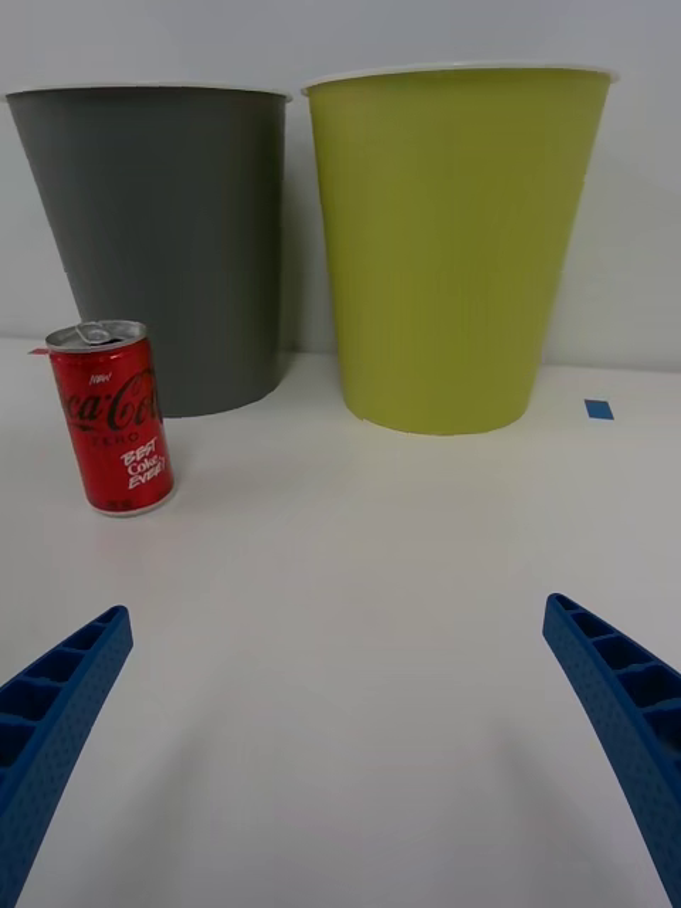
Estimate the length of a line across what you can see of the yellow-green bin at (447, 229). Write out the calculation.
True size ≈ 22.8 cm
Edge pixels: (458, 67), (474, 431)
Size in the image = √((474 - 458)² + (431 - 67)²) = 364 px
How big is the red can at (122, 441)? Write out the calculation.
True size ≈ 11.0 cm
Edge pixels: (92, 322), (140, 510)
Size in the image = √((140 - 92)² + (510 - 322)²) = 194 px
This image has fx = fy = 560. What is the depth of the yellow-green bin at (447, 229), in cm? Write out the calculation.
Distance = focal length · true size / size in the image = 560 · 22.8 / 364 = 35.1 cm
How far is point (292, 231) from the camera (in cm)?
53.3
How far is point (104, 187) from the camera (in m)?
0.36
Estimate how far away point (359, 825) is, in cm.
17.7
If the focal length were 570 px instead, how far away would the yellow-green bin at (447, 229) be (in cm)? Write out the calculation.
Distance = focal length · true size / size in the image = 570 · 22.8 / 364 = 35.7 cm
